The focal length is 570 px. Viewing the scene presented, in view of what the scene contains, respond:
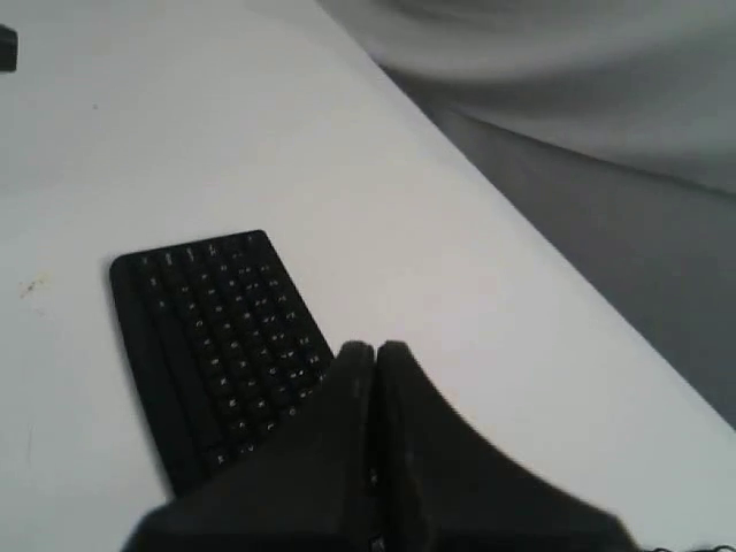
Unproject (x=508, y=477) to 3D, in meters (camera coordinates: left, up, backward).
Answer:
(-0.016, -0.026, -0.065)

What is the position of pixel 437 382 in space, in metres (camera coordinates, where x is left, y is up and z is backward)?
(-0.063, -0.116, -0.508)

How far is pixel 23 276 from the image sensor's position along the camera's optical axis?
471 millimetres

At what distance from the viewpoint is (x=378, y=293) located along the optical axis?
57.2 cm

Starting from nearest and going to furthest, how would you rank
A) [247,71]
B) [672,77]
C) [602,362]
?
[602,362] → [247,71] → [672,77]

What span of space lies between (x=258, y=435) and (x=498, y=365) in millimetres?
245

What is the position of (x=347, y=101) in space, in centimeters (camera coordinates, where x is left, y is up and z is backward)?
(2.9, 22.4, -83.8)

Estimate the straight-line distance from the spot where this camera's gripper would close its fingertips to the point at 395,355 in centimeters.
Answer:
1.9

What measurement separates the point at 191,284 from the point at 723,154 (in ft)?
2.713

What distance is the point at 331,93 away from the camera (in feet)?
2.757

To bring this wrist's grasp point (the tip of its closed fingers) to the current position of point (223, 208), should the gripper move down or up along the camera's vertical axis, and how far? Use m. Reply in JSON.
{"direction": "up", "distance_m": 0.081}

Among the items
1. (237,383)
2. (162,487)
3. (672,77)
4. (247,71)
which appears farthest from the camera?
(672,77)

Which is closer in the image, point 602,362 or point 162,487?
point 162,487

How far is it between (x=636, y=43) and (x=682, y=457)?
2.216 ft

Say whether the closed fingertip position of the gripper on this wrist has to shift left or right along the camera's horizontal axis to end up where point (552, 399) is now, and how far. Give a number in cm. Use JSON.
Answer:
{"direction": "right", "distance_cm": 17.0}

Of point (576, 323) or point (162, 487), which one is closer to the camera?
point (162, 487)

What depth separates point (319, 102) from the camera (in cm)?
81.1

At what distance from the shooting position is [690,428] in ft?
1.803

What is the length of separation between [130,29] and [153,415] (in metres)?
0.623

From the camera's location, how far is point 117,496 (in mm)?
372

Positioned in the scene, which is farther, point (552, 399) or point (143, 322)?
point (552, 399)

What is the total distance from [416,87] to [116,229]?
783mm

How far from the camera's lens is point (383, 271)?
0.597 meters

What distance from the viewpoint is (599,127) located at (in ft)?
3.415

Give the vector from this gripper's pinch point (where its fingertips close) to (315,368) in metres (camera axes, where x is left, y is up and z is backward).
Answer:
(0.044, -0.061, -0.344)

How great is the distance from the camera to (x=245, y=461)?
0.072m

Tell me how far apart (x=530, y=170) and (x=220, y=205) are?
78.7 centimetres
